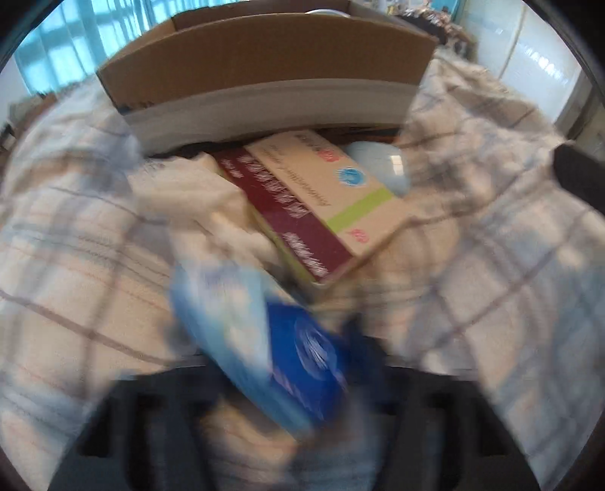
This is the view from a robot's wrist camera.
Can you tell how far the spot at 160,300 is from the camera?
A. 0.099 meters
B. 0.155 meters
A
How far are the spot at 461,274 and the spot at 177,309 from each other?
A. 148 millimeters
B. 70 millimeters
A
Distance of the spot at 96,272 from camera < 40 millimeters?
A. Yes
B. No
B
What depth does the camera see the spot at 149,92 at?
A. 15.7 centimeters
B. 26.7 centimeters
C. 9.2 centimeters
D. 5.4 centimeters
C
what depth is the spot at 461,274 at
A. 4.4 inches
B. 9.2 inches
A
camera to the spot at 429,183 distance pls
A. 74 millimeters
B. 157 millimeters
B
